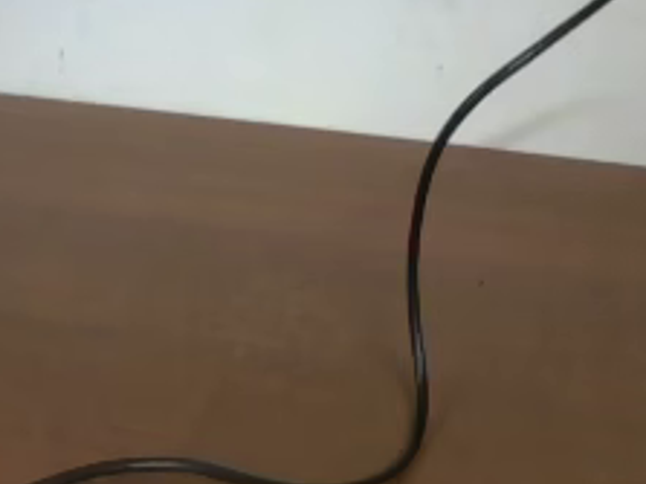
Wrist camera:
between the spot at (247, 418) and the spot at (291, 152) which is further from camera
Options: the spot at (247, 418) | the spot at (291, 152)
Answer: the spot at (291, 152)
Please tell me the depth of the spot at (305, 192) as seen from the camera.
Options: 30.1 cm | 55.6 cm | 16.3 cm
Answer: 55.6 cm
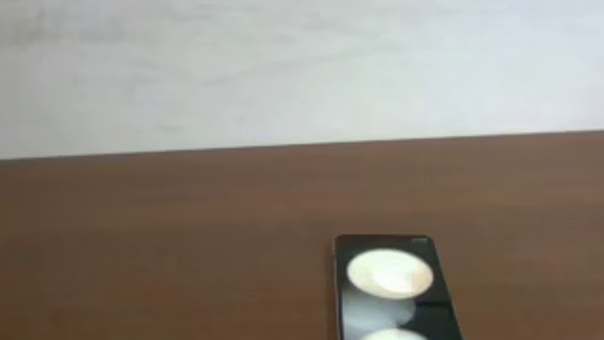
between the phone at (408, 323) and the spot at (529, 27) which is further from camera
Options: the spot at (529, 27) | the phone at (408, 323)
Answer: the spot at (529, 27)
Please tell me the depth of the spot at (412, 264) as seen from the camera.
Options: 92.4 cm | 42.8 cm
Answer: 42.8 cm
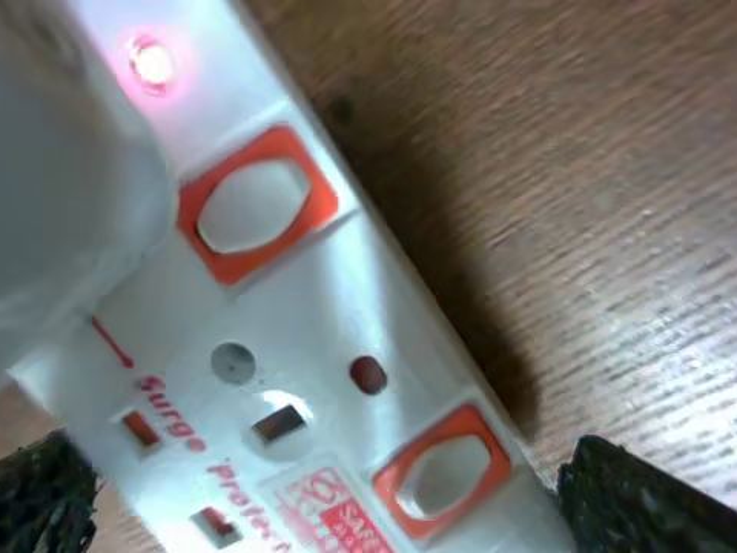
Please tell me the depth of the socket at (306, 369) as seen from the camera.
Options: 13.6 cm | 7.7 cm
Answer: 7.7 cm
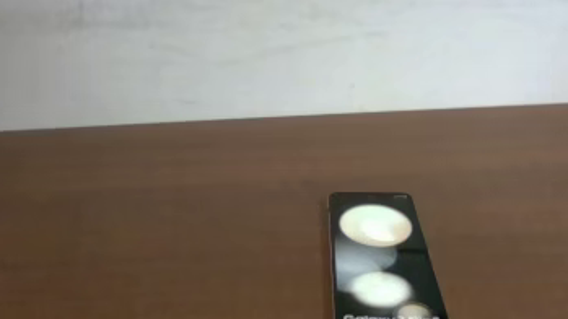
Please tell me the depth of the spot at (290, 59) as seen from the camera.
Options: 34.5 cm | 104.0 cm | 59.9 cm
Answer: 59.9 cm
